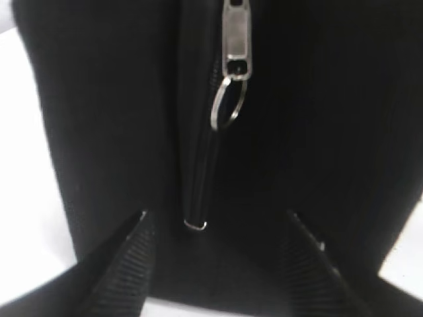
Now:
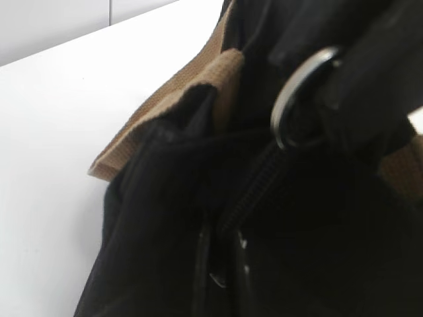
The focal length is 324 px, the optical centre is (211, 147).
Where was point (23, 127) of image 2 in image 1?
[12, 92]
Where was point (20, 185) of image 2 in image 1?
[14, 143]
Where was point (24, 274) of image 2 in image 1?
[25, 222]
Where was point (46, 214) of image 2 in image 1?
[43, 165]
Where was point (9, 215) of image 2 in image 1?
[5, 171]
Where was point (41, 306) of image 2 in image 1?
[44, 249]
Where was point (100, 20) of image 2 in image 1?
out of view
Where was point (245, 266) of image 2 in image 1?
on the gripper
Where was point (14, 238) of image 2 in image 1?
[12, 191]
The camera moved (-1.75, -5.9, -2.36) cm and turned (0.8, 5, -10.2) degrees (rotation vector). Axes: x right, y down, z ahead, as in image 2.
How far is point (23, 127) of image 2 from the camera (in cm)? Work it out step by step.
Same point in image 1: (12, 92)
Lens distortion: small
Corrected for the turn = (12, 92) rotated by (-0.8, -5, 10.2) degrees = (-15, 55)
Disparity in y = 55 − 127 = -72 px
Pixels from centre = 55 − 147 = -92 px
Depth = (focal length × move down − pixels from centre × move ahead) / disparity = (324 × (-5.9) − (-92) × (-2.36)) / (-72) = (-1911.6 − 217.12) / (-72) = -2128.72 / (-72) = 29.6 cm
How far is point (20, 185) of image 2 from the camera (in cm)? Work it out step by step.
Same point in image 1: (14, 143)
Lens distortion: small
Corrected for the turn = (14, 143) rotated by (-0.8, -5, 10.2) degrees = (-23, 108)
Disparity in y = 108 − 185 = -77 px
Pixels from centre = 108 − 147 = -39 px
Depth = (focal length × move down − pixels from centre × move ahead) / disparity = (324 × (-5.9) − (-39) × (-2.36)) / (-77) = (-1911.6 − 92.04) / (-77) = -2003.64 / (-77) = 26.0 cm
